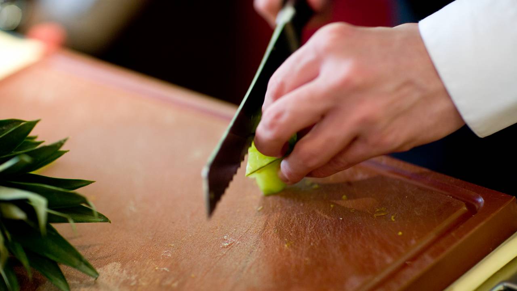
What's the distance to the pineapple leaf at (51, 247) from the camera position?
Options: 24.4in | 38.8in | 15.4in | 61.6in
15.4in
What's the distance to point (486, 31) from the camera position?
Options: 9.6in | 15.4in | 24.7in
15.4in
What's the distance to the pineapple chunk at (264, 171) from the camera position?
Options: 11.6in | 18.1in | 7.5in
18.1in
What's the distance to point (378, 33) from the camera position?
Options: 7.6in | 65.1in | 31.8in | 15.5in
15.5in
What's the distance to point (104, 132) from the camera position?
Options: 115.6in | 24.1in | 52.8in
24.1in
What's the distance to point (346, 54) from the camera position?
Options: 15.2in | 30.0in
15.2in
